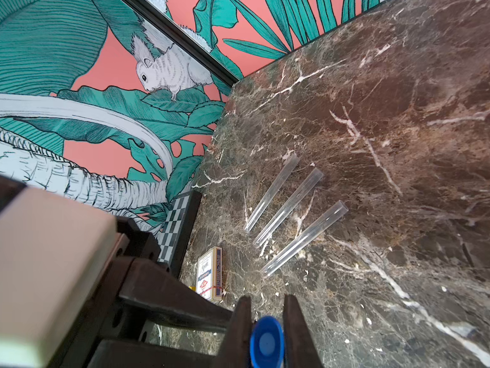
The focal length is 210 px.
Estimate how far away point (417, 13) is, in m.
0.277
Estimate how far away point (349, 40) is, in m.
0.357
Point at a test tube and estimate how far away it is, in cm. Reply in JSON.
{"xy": [337, 209], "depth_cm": 25.2}
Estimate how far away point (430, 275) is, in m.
0.176
